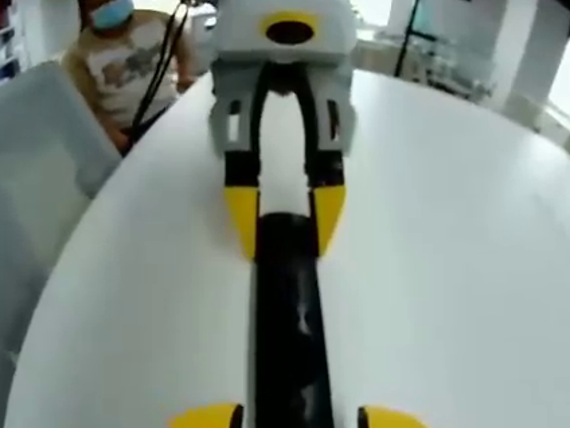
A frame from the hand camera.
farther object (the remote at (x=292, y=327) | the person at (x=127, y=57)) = the person
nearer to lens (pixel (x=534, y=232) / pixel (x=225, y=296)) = pixel (x=225, y=296)
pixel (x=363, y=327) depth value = 6 inches
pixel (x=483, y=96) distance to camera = 89 inches
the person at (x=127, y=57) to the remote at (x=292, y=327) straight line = 40 inches
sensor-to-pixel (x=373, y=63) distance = 71 inches
